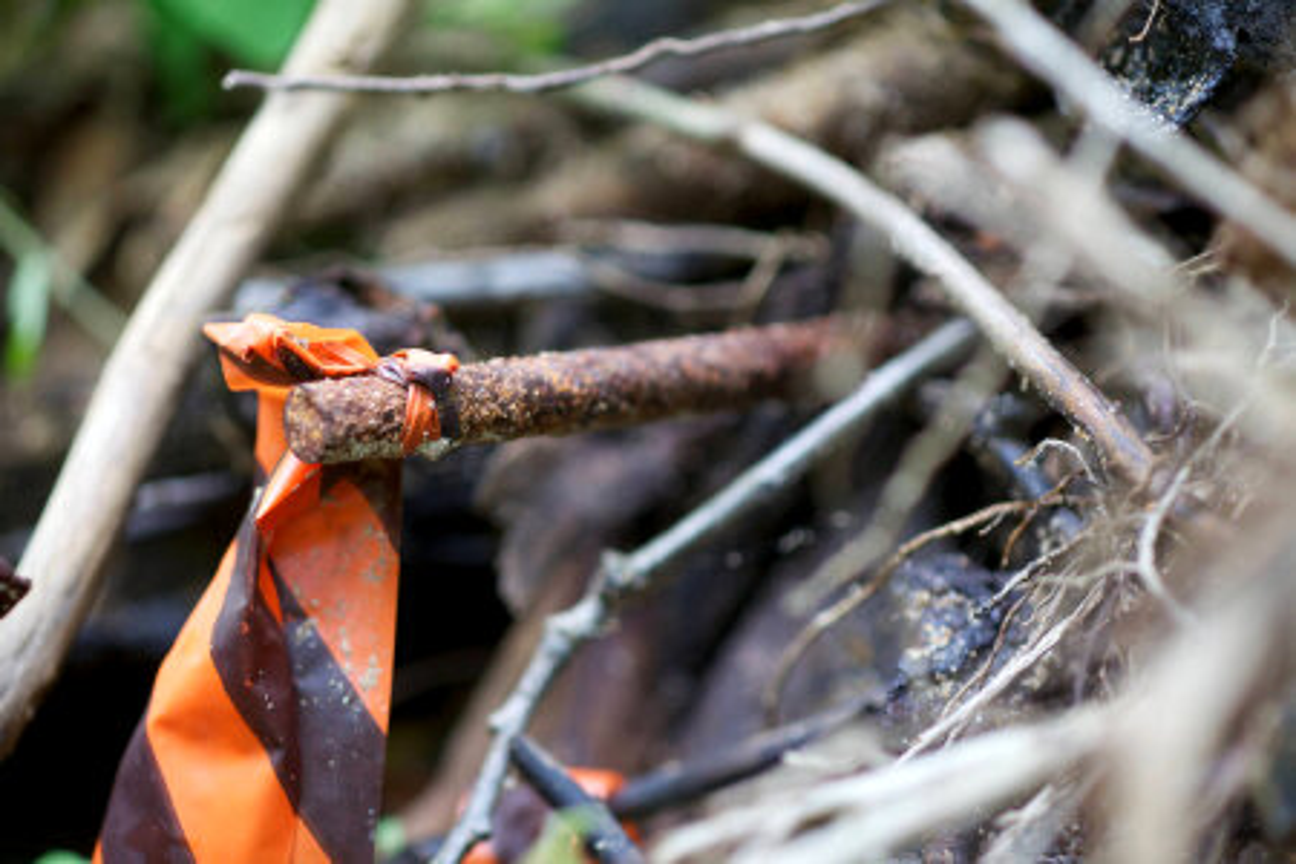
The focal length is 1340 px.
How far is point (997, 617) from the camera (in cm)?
26.2
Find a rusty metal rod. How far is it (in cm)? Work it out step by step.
Location: (580, 387)
Edges: (286, 433), (874, 347)
Size in pixels = sqrt((874 - 286)^2 + (433 - 347)^2) = 594 px
Physical size: about 12.2 cm
Depth = focal length * physical size / size in pixels = 1340 * 12.2 / 594 = 27.5 cm
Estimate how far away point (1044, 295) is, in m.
0.318
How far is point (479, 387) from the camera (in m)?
0.251
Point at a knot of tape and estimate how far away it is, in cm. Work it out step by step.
Location: (419, 390)
Edges: (419, 349), (419, 444)
Size in pixels = 444 - 349 = 95 px
Physical size: about 1.7 cm
Depth = focal length * physical size / size in pixels = 1340 * 1.7 / 95 = 24.0 cm
